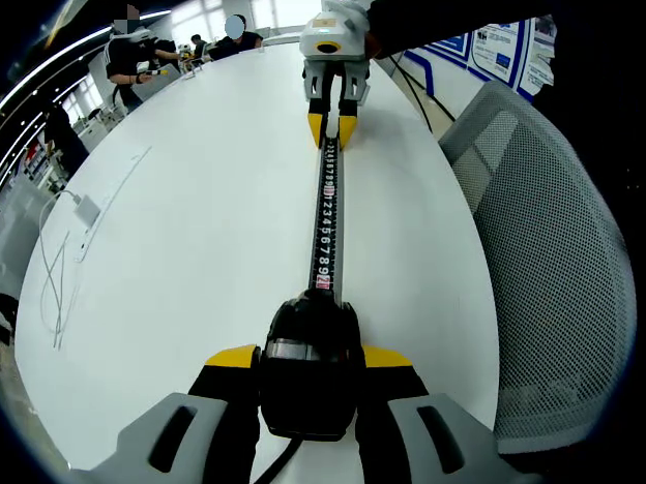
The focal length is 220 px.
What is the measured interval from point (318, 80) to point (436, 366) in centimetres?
34.9

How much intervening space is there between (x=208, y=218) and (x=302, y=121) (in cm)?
23.1

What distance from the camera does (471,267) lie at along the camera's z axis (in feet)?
0.62

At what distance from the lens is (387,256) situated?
199mm

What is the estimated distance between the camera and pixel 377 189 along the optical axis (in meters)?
0.24

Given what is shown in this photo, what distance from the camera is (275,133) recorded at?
0.32 metres

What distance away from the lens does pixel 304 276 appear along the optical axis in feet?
0.63

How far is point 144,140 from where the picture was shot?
1.279ft

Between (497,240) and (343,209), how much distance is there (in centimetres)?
20.0

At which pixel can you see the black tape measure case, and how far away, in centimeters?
(310,394), 7.2 centimeters

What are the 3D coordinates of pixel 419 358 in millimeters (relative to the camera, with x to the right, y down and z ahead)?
(81, 95, 150)

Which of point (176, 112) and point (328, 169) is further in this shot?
point (176, 112)

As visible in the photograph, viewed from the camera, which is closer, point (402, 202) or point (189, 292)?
point (189, 292)

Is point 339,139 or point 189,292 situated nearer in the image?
point 189,292

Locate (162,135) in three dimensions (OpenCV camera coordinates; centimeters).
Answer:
(-38.6, -26.2, 37.7)

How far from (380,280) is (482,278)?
0.384 ft

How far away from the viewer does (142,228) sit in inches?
8.98

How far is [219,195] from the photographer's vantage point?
247 mm
